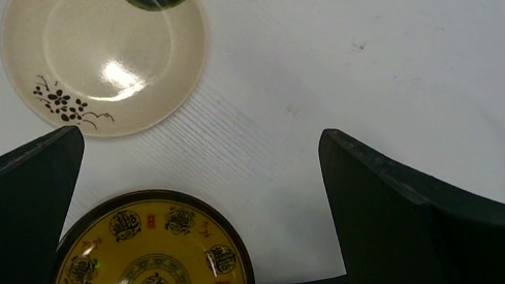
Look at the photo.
After a vertical flip of this frame, where would the cream plate located at (104, 38) appear: right or left? Return JSON. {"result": "left"}
Would the cream plate located at (104, 38) mostly fit inside a crop of the image's right half? Return JSON. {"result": "no"}
